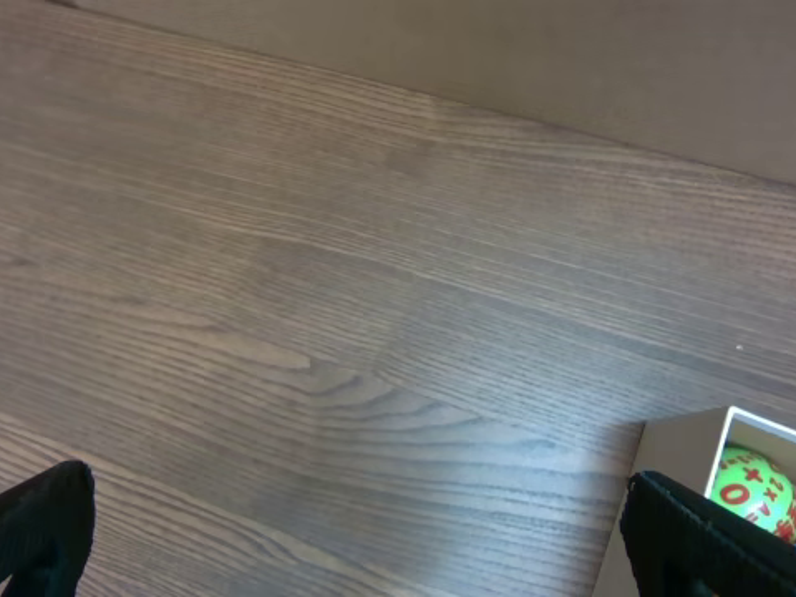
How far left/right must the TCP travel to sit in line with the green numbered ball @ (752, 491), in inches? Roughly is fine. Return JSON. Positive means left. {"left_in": -9}
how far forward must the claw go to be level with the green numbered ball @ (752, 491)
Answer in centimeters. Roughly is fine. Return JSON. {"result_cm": 16}
